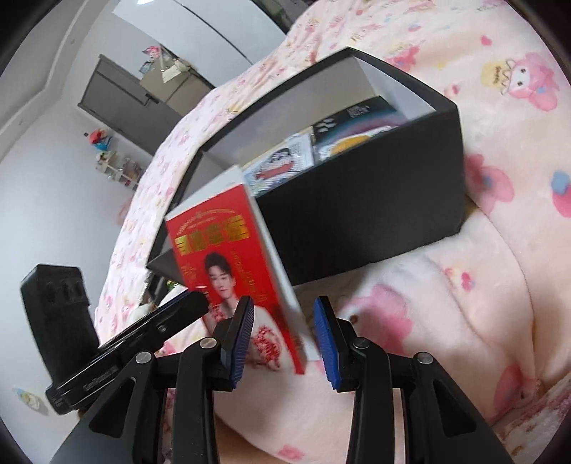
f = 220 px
When the surface at (407, 123) and the shoebox at (375, 214) are compared by distance to the camera, the closer is the surface at (407, 123).
In this photo, of the surface at (117, 117) and the surface at (356, 301), the one closer to the camera is the surface at (356, 301).
Measured from the camera, the closer of the surface at (161, 242) and the surface at (266, 418) is the surface at (266, 418).
Measured from the camera, the surface at (382, 212) is 12.3 centimeters away.
A straight line from the shoebox at (375, 214) to the surface at (117, 117) would be 325.1 centimeters long.
